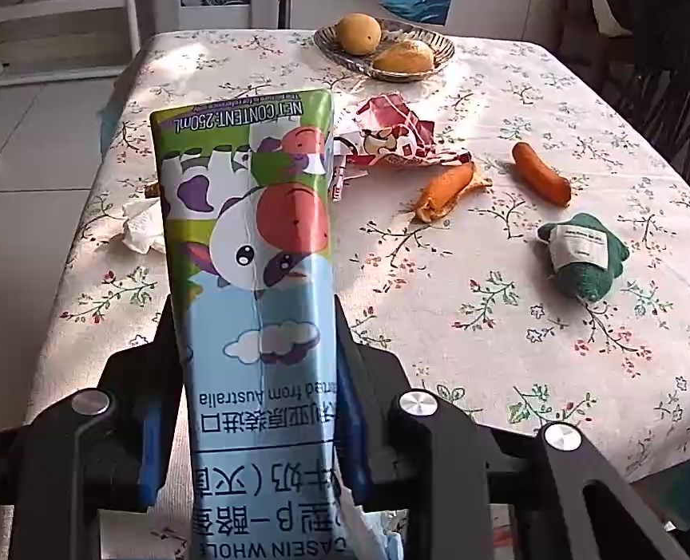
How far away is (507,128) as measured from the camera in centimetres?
40.5

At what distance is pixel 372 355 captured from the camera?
97 millimetres

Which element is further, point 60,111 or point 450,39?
point 60,111

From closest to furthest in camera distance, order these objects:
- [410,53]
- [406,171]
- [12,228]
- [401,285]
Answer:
1. [401,285]
2. [406,171]
3. [410,53]
4. [12,228]

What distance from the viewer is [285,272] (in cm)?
8.7

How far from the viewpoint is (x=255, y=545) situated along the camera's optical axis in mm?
75

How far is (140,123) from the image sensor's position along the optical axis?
0.341m

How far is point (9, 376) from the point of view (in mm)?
613

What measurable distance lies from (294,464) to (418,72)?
1.398ft

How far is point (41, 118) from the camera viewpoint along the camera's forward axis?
1084 mm

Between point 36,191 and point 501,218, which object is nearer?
point 501,218

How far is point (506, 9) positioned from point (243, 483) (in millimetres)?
1607

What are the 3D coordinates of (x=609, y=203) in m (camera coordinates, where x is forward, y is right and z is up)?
(0.342, 0.209, 0.049)

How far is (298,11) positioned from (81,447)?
1379mm

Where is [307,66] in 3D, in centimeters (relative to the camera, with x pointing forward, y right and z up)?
(44.3, -3.2, 20.5)

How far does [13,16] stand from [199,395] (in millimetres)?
1527

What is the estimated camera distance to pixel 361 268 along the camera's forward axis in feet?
0.890

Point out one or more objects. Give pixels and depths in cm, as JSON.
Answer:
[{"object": "red wrapper", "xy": [391, 139], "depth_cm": 26.9}, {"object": "table", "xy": [531, 354], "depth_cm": 24.1}, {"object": "green plush toy", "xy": [583, 257], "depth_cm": 26.2}, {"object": "sausage", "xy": [543, 171], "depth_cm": 33.8}, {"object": "flattened milk carton", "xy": [251, 274], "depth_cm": 8.7}]
